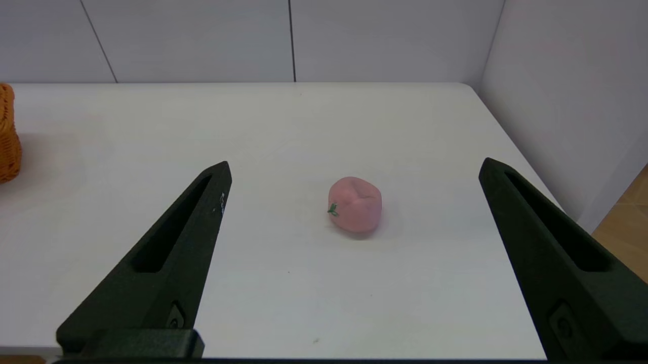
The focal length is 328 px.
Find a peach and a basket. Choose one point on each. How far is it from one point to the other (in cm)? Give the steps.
Peach: at (354, 205), depth ≈ 30.7 cm
Basket: at (8, 133), depth ≈ 40.0 cm
Gap in the image plane ≈ 42.5 cm
Depth gap = 40.0 - 30.7 = 9.3 cm
Distance = sqrt(gap in the image plane^2 + depth gap^2) = sqrt(42.5^2 + 9.3^2) = 43.5 cm
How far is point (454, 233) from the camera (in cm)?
33.3
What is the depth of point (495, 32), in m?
0.593
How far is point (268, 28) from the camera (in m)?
0.602
